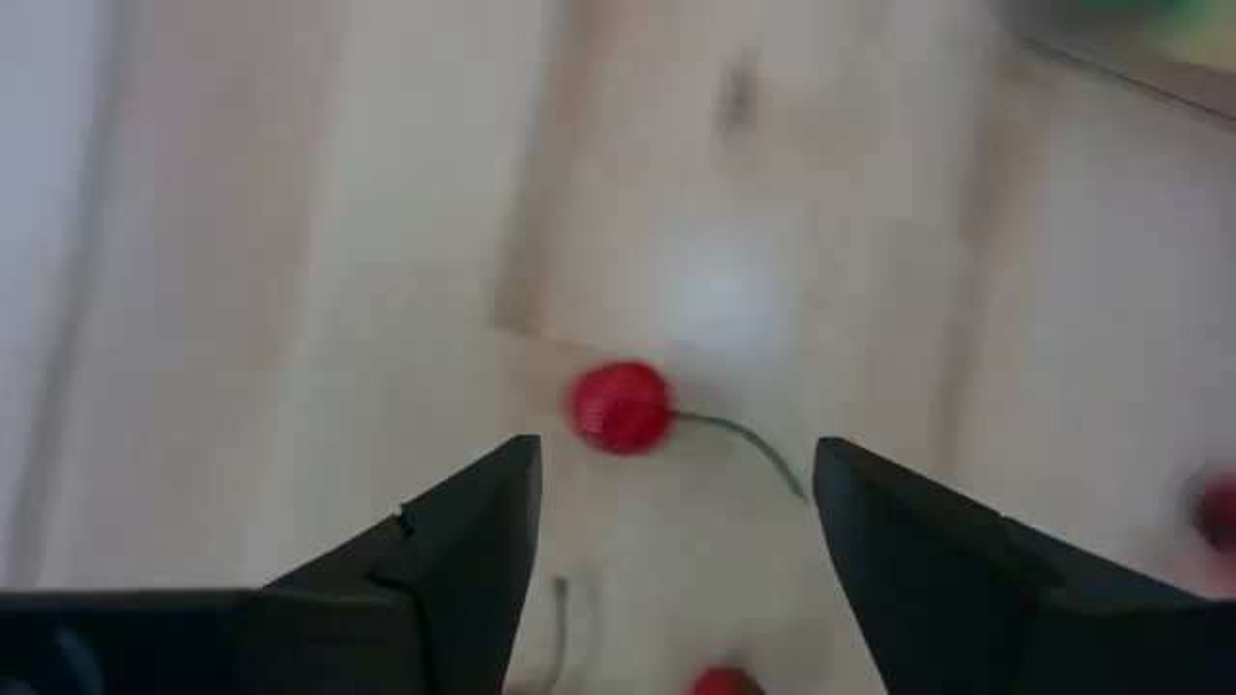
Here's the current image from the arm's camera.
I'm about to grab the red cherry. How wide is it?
I'd say 2.4 cm.
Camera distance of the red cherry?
Estimated at 13.7 cm.
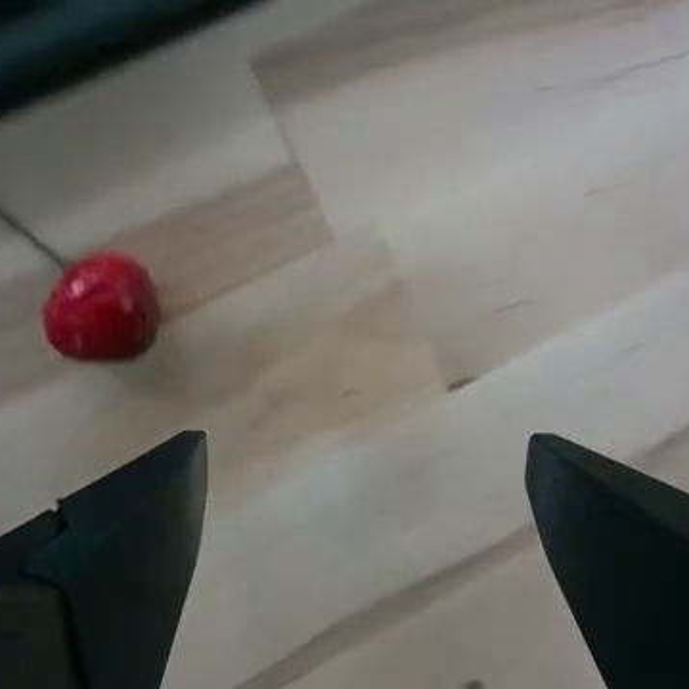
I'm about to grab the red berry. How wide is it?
I'd say 2.1 cm.
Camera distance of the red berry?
Estimated at 11.7 cm.
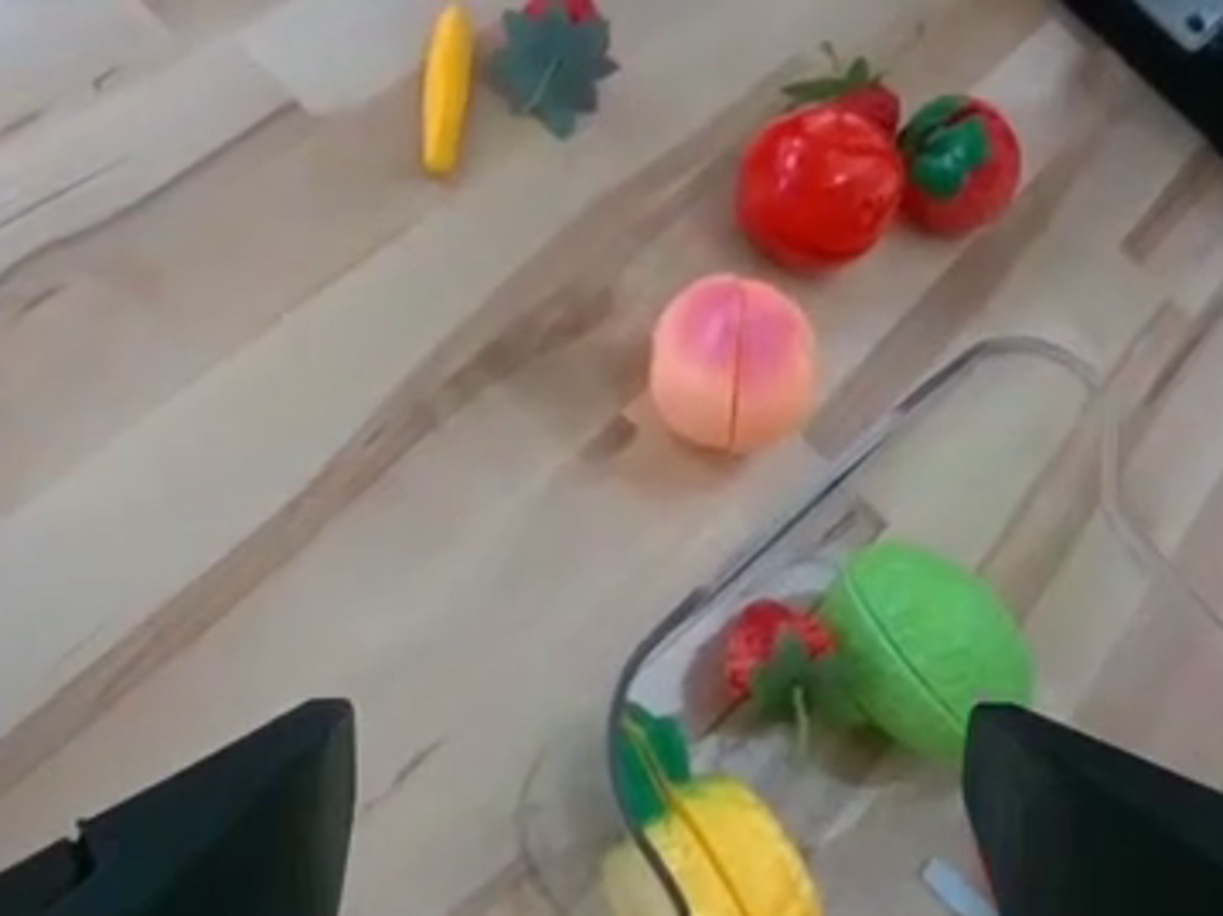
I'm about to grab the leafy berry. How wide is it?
I'd say 4.2 cm.
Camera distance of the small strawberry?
Estimated at 31.2 cm.
